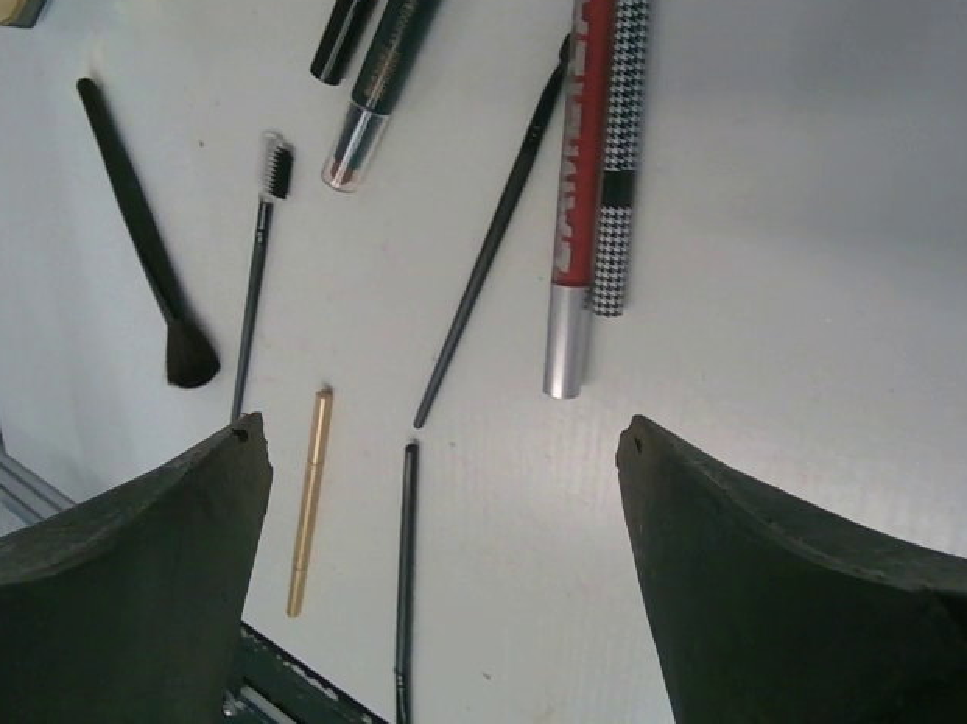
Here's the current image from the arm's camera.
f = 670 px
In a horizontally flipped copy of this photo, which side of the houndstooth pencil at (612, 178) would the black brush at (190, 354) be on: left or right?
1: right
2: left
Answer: 1
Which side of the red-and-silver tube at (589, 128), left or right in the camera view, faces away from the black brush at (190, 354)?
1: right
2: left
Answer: 1
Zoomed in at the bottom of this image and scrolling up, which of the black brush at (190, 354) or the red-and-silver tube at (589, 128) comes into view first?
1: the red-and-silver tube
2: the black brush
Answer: 2
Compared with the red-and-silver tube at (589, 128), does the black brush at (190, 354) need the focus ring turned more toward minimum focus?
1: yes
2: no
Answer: 2
